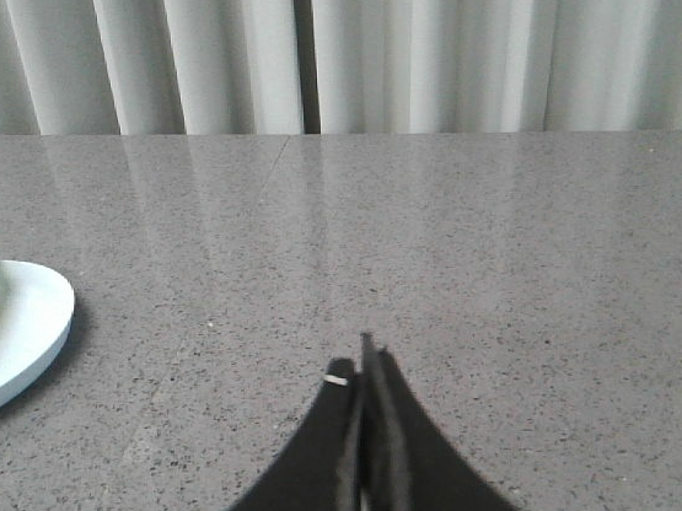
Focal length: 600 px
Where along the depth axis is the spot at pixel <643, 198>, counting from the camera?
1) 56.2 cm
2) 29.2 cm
1) 56.2 cm

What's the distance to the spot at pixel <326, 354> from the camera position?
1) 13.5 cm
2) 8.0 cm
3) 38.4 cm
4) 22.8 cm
3) 38.4 cm

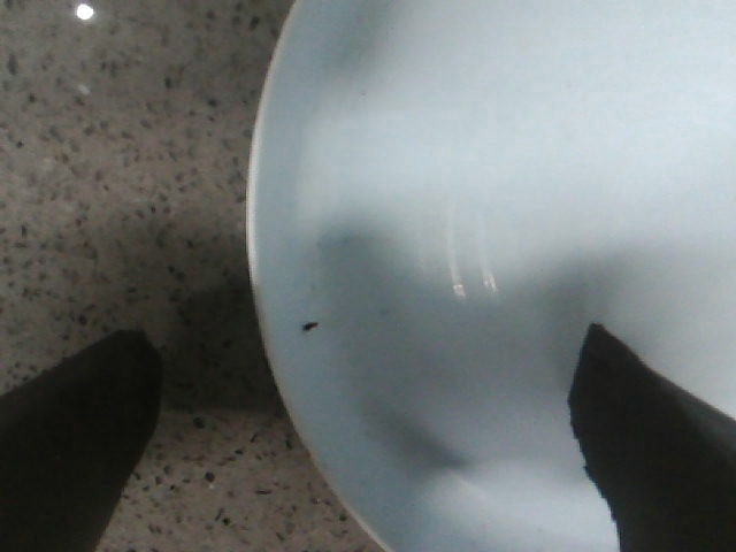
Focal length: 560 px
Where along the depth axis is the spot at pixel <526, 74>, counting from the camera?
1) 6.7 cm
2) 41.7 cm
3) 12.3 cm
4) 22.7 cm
3) 12.3 cm

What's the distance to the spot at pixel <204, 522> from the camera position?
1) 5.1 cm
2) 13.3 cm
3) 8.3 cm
2) 13.3 cm

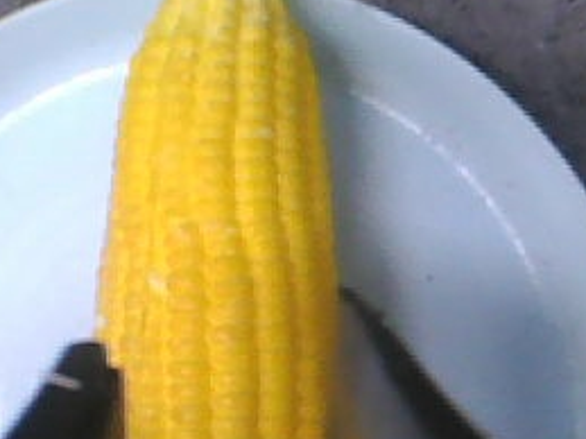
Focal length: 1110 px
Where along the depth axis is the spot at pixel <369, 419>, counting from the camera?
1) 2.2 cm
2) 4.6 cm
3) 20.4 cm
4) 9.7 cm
4) 9.7 cm

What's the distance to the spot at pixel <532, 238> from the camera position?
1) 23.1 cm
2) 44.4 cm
1) 23.1 cm

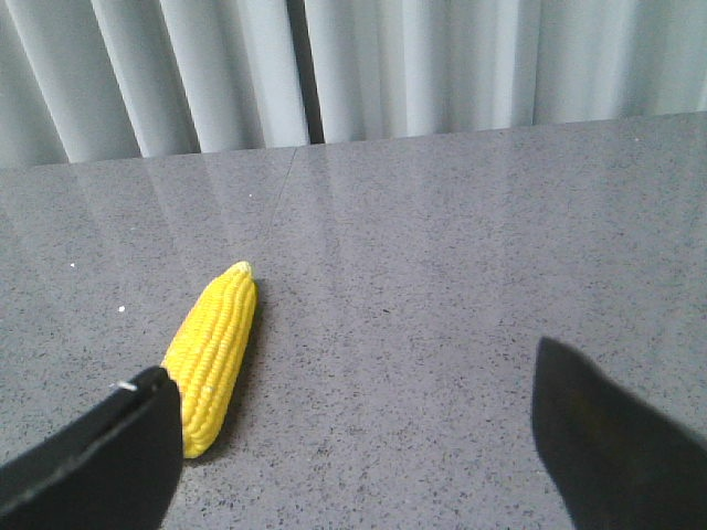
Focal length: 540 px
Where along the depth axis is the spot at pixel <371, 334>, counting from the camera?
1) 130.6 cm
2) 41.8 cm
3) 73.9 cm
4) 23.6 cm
2) 41.8 cm

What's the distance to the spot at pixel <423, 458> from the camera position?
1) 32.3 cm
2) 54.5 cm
1) 32.3 cm

